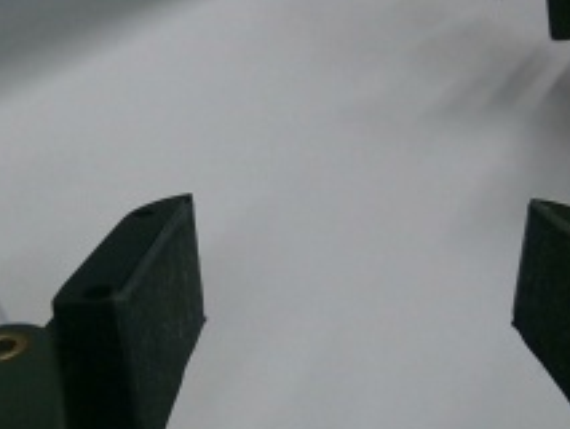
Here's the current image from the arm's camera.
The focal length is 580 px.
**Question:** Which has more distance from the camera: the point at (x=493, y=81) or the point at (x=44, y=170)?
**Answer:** That's the point at (x=493, y=81).

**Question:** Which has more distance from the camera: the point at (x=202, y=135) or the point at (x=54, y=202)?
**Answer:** That's the point at (x=202, y=135).

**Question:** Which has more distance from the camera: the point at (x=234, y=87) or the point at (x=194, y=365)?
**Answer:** That's the point at (x=234, y=87).

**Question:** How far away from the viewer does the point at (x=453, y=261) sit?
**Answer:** Roughly 10.1 in.

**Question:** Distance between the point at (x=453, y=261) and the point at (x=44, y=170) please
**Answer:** I'd say 6.8 in.

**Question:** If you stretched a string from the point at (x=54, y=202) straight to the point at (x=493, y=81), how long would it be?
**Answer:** Looks like 10.1 in.

